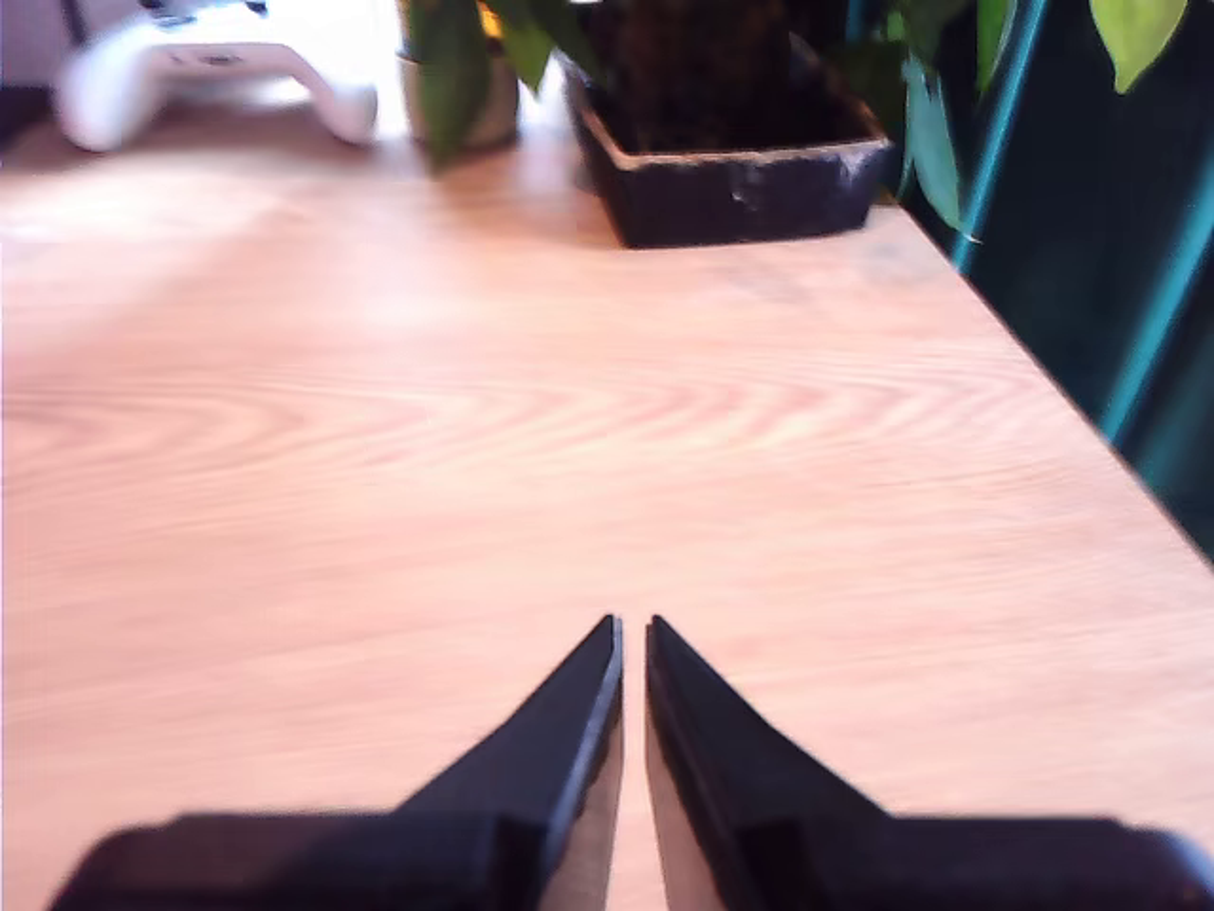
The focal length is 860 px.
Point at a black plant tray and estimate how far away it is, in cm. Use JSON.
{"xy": [816, 188], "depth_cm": 38.4}
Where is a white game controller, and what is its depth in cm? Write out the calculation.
Pixel: (116, 84)
Edges: (62, 77), (360, 69)
Size in pixels = sqrt((360 - 62)^2 + (77 - 69)^2) = 298 px
Actual size ≈ 14.4 cm
Distance from the camera = focal length * actual size / size in pixels = 860 * 14.4 / 298 = 41.6 cm
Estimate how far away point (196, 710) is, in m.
0.210
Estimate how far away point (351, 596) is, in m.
0.238
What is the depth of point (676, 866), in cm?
10.0
